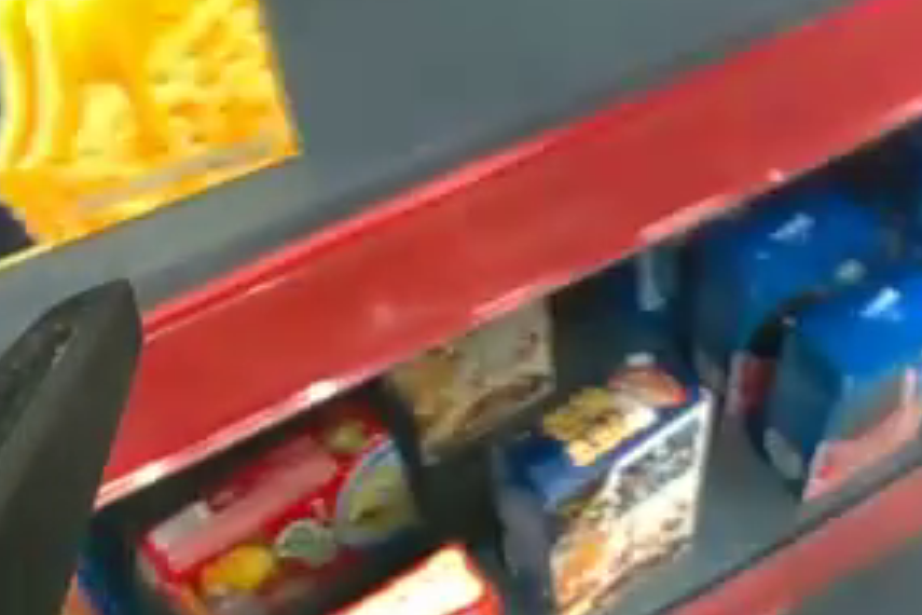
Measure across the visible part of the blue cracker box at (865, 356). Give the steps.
Physical size ≈ 14.7 cm
Opposite edges: (806, 498), (902, 271)
Apparent size = sqrt((902 - 806)^2 + (498 - 271)^2) = 246 px
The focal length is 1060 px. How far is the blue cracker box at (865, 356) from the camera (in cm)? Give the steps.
Distance from the camera = focal length * physical size / apparent size = 1060 * 14.7 / 246 = 63.3 cm
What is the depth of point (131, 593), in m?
0.590
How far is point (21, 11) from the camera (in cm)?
21.5
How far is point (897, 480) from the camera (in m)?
0.676
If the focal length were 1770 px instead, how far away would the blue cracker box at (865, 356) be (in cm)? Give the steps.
Distance from the camera = focal length * physical size / apparent size = 1770 * 14.7 / 246 = 105.8 cm
